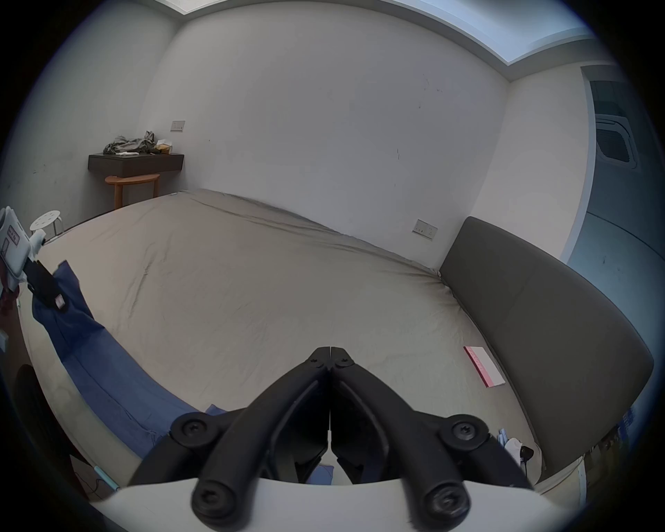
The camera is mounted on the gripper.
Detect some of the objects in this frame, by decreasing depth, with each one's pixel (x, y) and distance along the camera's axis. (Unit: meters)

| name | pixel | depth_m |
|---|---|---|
| white wall socket | [428, 231] | 1.307 |
| pink and white book | [488, 371] | 0.527 |

